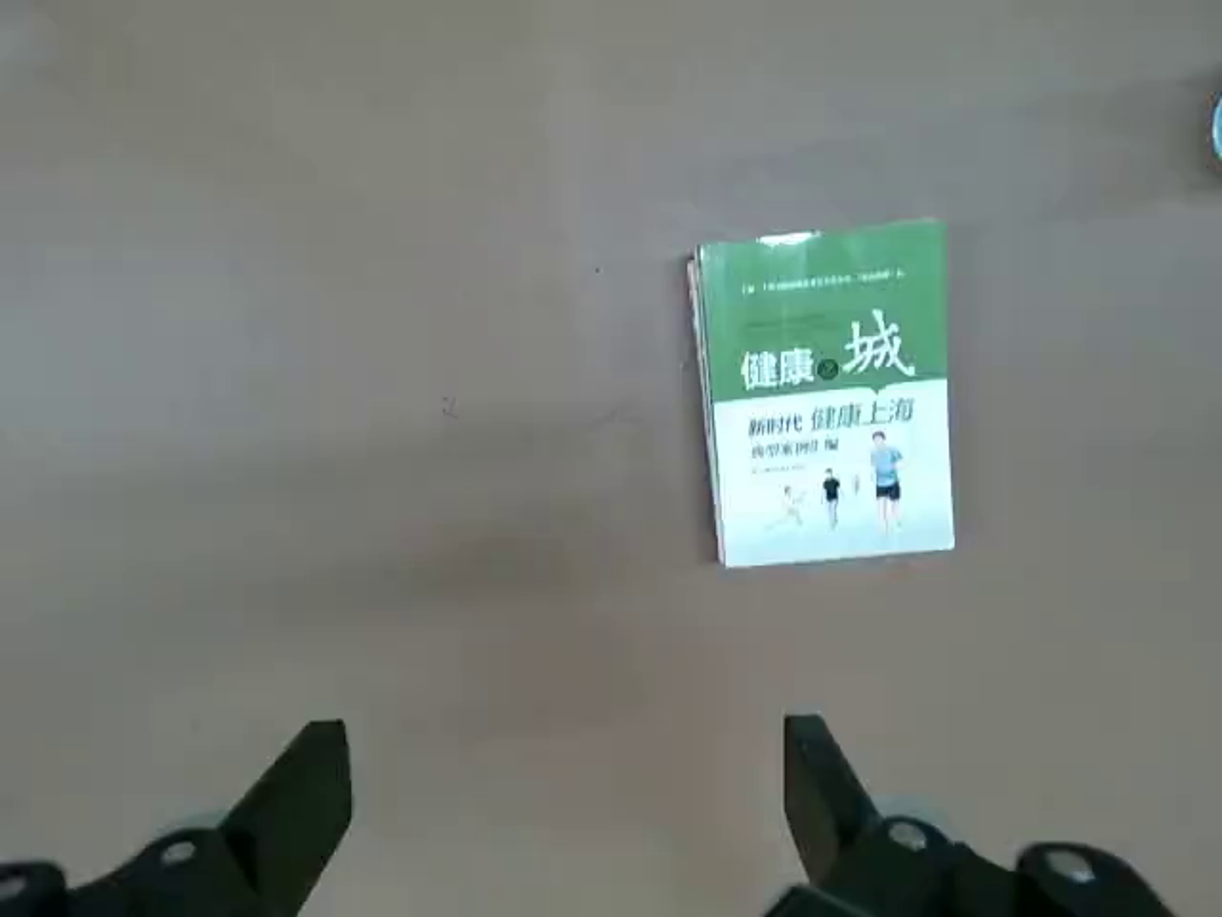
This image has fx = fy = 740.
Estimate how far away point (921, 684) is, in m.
0.62
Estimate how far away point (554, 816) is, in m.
0.64
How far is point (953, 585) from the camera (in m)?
0.60
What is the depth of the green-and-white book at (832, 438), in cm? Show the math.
Actual size ~ 23.9 cm
Edges: (814, 233), (843, 559)
Size in pixels = sqrt((843 - 814)**2 + (559 - 233)**2) = 327 px
Distance = focal length * actual size / size in pixels = 740 * 23.9 / 327 = 54.1 cm
